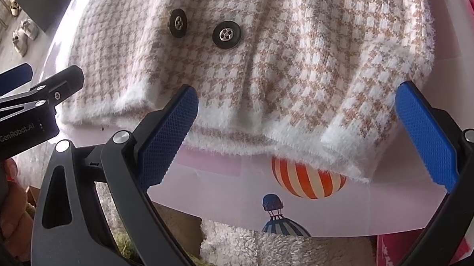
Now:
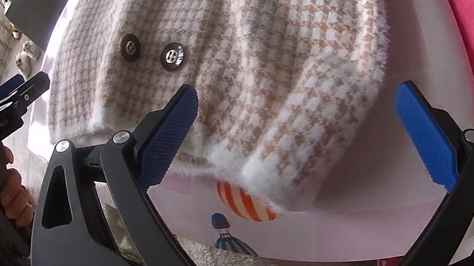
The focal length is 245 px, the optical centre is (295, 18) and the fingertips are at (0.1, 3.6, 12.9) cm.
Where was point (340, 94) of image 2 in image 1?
[404, 69]
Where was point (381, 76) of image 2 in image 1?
[432, 58]
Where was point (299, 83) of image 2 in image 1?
[364, 61]
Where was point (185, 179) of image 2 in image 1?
[236, 160]
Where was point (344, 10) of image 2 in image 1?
[394, 3]
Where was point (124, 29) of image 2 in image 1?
[172, 3]
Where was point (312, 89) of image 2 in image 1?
[380, 65]
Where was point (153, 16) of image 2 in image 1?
out of view
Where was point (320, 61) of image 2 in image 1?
[380, 44]
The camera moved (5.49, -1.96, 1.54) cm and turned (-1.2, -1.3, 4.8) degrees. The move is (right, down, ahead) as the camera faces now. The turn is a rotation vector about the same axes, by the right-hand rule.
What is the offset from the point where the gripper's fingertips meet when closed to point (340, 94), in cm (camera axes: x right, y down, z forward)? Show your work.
Match in image 1: (404, 69)
Lens distortion: too large to triangulate
Estimated depth ≈ 13.9 cm
Right of the camera ≈ 2.7 cm
Down from the camera ≈ 4.5 cm
From the fingertips = (right, down, depth) − fingertips = (2.7, 4.5, 13.9) − (0.1, 3.6, 12.9) = (2.6, 0.9, 1.0) cm
If I closed now, would that point be between the fingertips? maybe
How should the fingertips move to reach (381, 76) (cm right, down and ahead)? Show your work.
Match in image 1: (432, 58)
Lens distortion: too large to triangulate
Estimated depth ≈ 14.8 cm
Right of the camera ≈ 5.5 cm
Down from the camera ≈ 3.7 cm
From the fingertips = (right, down, depth) − fingertips = (5.5, 3.7, 14.8) − (0.1, 3.6, 12.9) = (5.4, 0.1, 1.9) cm
If I closed now, would that point be between the fingertips? no
